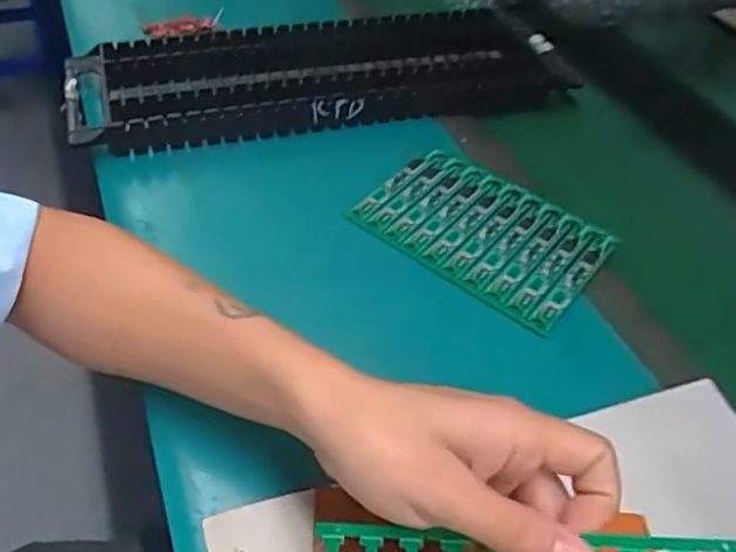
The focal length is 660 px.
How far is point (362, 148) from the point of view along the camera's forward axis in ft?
1.867

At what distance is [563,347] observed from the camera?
17.77 inches

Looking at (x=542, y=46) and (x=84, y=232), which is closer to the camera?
(x=84, y=232)

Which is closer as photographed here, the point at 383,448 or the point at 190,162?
the point at 383,448

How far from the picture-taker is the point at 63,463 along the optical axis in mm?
954

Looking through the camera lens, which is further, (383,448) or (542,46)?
(542,46)

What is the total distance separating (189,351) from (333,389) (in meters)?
0.089

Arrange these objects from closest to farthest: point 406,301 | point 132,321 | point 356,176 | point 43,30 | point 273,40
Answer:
point 132,321
point 406,301
point 356,176
point 273,40
point 43,30

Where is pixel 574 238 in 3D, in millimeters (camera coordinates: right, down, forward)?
(148, -28, 509)

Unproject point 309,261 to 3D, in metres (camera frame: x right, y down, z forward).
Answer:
(-0.047, -0.011, 0.515)

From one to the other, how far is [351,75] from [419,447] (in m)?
0.410

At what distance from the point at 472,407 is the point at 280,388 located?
0.281 ft

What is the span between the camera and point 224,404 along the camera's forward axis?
1.136ft

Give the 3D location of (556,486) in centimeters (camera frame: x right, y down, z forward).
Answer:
(7.8, 8.9, 30.1)

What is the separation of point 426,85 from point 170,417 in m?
0.374

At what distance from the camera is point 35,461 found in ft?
3.107

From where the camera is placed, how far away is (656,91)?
2.083 ft

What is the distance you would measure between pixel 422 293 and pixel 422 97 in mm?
204

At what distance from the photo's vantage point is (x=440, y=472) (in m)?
0.274

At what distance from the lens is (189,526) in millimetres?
338

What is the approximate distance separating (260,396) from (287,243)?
0.219m

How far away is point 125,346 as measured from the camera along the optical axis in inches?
14.02

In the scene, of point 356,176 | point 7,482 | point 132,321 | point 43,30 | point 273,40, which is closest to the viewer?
point 132,321
